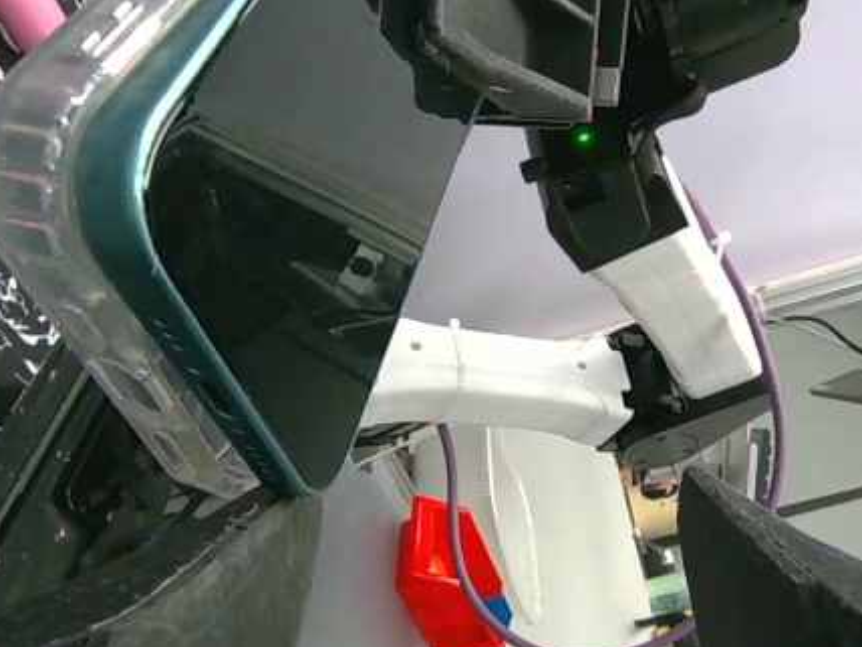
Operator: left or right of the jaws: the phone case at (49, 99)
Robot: Left, that's it.
